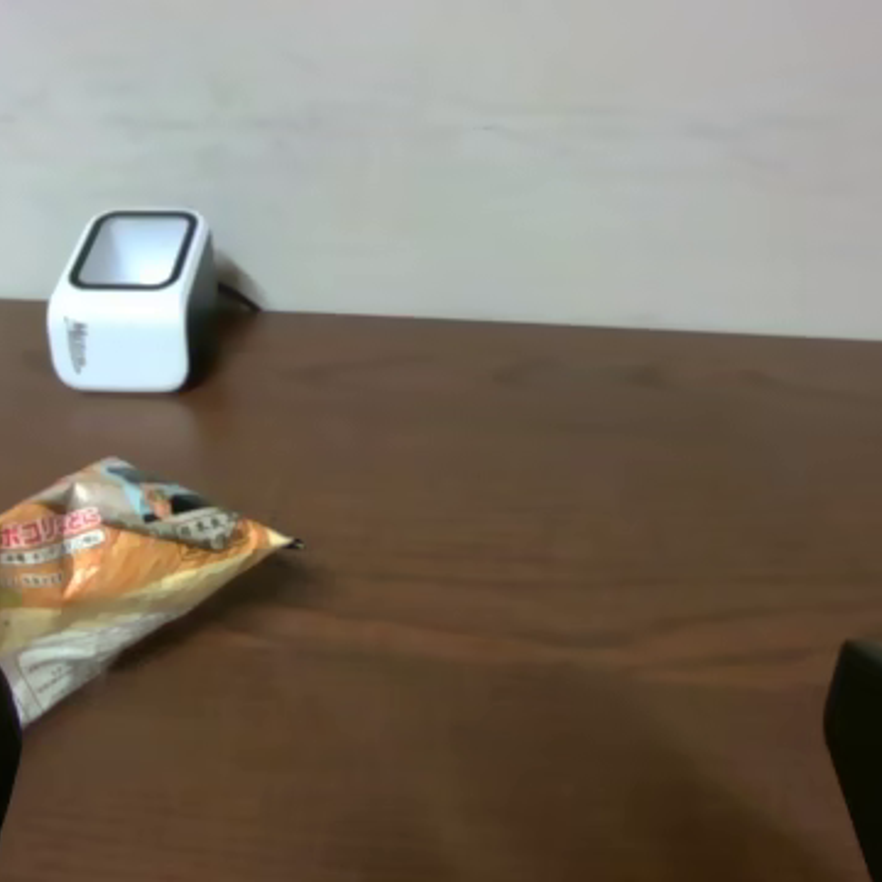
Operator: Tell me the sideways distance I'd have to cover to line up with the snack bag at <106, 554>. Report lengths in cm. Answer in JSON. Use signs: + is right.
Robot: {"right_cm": -11.0}
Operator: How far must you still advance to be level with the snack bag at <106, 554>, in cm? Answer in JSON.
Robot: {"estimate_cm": 17.2}
